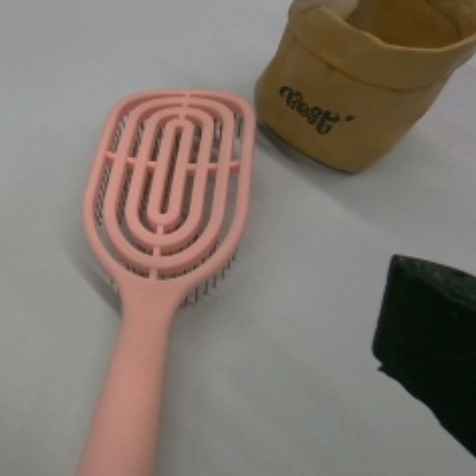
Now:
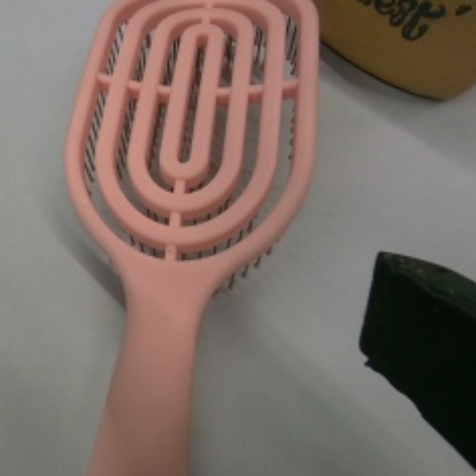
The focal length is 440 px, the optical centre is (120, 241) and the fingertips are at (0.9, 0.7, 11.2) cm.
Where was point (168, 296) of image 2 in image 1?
[150, 305]
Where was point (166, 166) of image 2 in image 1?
[151, 216]
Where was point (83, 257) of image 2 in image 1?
[92, 280]
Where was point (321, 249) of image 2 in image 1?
[264, 277]
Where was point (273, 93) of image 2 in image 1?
[223, 169]
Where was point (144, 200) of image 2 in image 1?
[136, 238]
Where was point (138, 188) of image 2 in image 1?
[132, 230]
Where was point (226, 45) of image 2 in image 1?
[195, 134]
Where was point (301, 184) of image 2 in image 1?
[240, 230]
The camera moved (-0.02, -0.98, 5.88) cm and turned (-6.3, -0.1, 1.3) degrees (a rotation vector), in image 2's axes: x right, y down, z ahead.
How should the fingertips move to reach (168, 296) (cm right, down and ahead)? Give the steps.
Match in image 1: (150, 305)
Lens distortion: small
With the camera's turn undone = (150, 305) rotated by (6.3, 0.1, -1.3) degrees = (151, 255)
Parallax in y = 255 − 296 = -41 px
Pixels from centre = 255 − 241 = 14 px
Depth = (focal length × move down − pixels from centre × move ahead) ÷ parallax = (440 × (-0.98) − 14 × 5.88) ÷ (-41) = (-431.2 − 82.32) ÷ (-41) = -513.52 ÷ (-41) = 12.5 cm
Right of the camera = (x − centre x) × depth ÷ focal length = (168 − 120) × 12.5 ÷ 440 = 1.4 cm
Down from the camera = (y − centre y) × depth ÷ focal length = (296 − 241) × 12.5 ÷ 440 = 1.6 cm
Offset = (right, down, depth) − fingertips = (1.4, 1.6, 12.5) − (0.9, 0.7, 11.2) = (0.5, 0.9, 1.3) cm
Would closing now pinch that exact spot? maybe
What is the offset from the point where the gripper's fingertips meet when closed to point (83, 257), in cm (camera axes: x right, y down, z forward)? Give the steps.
Match in image 1: (92, 280)
Lens distortion: small
With the camera's turn undone = (92, 280) rotated by (6.3, 0.1, -1.3) degrees = (93, 232)
Parallax in y = 232 − 257 = -25 px
Pixels from centre = 232 − 241 = -9 px
Depth = (focal length × move down − pixels from centre × move ahead) ÷ parallax = (440 × (-0.98) − (-9) × 5.88) ÷ (-25) = (-431.2 − (-52.92)) ÷ (-25) = -378.28 ÷ (-25) = 15.1 cm
Right of the camera = (x − centre x) × depth ÷ focal length = (83 − 120) × 15.1 ÷ 440 = -1.3 cm
Down from the camera = (y − centre y) × depth ÷ focal length = (257 − 241) × 15.1 ÷ 440 = 0.5 cm
Offset = (right, down, depth) − fingertips = (-1.3, 0.5, 15.1) − (0.9, 0.7, 11.2) = (-2.2, -0.2, 3.9) cm
Would closing now pinch that exact spot? no
